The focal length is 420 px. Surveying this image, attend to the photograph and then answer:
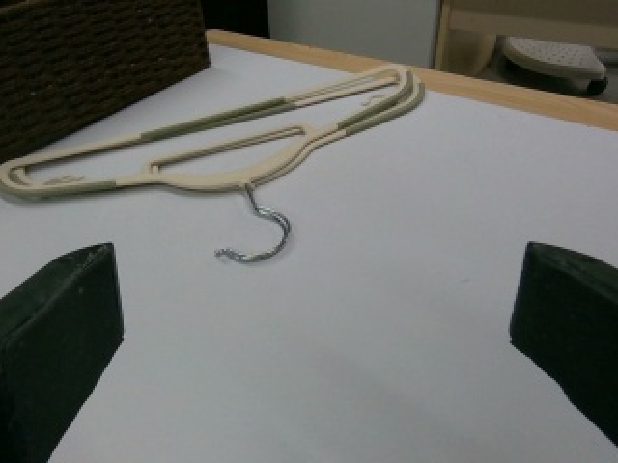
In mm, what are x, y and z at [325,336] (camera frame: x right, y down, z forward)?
(9, 58, 232)

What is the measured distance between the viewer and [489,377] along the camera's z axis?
8.30 inches

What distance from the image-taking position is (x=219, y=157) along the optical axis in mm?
376

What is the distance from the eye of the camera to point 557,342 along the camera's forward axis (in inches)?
3.47

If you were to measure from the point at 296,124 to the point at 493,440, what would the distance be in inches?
11.80

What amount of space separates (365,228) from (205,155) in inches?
6.79

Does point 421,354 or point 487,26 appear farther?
point 487,26

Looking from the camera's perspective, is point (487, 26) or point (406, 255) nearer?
point (406, 255)

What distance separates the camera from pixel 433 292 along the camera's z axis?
0.251 meters

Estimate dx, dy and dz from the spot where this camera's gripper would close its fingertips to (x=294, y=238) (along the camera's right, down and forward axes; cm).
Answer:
(-1.1, -0.2, 17.9)

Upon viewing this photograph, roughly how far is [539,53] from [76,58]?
1.789 meters

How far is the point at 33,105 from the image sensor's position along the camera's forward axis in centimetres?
38.3

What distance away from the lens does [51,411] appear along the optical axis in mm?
63

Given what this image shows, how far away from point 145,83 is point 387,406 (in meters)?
0.433

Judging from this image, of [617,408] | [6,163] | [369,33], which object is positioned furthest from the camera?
[369,33]

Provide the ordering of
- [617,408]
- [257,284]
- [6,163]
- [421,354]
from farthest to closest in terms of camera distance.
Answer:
[6,163], [257,284], [421,354], [617,408]

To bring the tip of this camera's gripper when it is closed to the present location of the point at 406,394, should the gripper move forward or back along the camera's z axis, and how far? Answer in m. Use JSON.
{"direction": "forward", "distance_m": 0.093}

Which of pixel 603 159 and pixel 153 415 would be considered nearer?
pixel 153 415

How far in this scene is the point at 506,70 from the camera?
1.844 m

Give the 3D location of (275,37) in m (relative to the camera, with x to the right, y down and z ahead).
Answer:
(-0.145, -0.826, 1.774)

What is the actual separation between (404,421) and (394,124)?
0.277m

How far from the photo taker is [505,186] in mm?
320

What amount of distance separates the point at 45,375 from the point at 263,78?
0.482 metres

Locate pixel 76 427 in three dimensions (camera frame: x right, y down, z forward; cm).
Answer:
(-11.5, 9.7, 19.8)

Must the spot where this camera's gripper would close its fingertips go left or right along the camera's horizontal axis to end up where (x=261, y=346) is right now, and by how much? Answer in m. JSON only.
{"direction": "left", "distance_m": 0.026}

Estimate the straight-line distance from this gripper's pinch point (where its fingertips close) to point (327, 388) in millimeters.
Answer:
121

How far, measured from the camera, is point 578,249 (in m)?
0.270
